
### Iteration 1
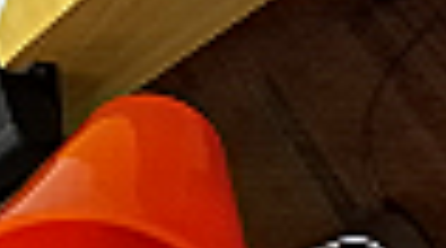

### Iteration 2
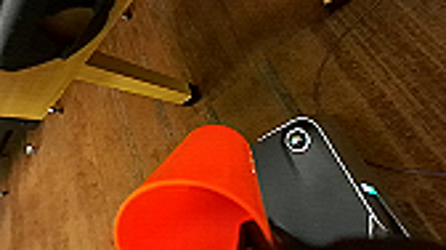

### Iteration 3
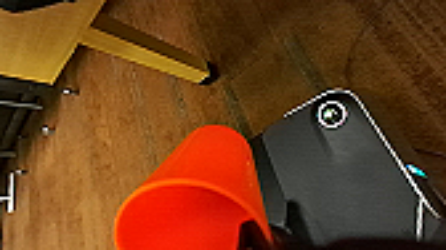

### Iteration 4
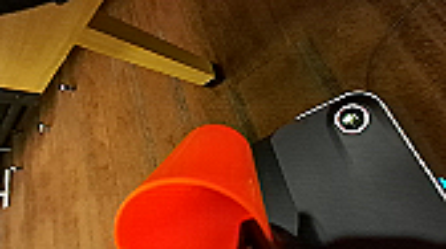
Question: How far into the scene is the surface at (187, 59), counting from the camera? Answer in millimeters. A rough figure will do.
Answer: 860 mm

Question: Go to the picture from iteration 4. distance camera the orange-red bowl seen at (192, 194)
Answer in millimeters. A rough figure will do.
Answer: 179 mm

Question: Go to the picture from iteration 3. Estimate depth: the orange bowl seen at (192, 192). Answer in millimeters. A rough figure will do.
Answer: 197 mm

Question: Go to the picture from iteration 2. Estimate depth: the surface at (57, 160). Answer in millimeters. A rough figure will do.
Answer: 2098 mm

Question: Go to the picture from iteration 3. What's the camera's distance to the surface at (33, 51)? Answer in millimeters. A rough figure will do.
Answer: 466 mm

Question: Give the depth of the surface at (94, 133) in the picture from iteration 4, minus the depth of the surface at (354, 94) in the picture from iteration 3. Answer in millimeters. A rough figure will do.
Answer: 1264 mm

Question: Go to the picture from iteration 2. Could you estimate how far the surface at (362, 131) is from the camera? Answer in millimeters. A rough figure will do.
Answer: 754 mm

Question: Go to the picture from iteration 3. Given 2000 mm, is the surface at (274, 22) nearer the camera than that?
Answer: yes

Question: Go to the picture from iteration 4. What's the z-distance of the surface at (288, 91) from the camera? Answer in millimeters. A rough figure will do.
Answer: 837 mm

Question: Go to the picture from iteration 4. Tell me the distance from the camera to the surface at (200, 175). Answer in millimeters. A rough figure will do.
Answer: 122 mm

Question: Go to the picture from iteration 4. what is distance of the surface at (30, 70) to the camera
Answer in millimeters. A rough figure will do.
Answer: 427 mm

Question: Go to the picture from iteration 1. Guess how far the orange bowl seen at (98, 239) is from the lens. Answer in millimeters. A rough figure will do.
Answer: 165 mm

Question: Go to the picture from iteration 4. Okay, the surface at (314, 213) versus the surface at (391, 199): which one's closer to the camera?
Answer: the surface at (391, 199)

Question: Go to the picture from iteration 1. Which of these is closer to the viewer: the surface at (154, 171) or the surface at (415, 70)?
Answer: the surface at (154, 171)

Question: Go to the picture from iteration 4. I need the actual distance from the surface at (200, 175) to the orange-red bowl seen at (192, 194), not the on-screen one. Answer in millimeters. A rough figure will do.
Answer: 63 mm

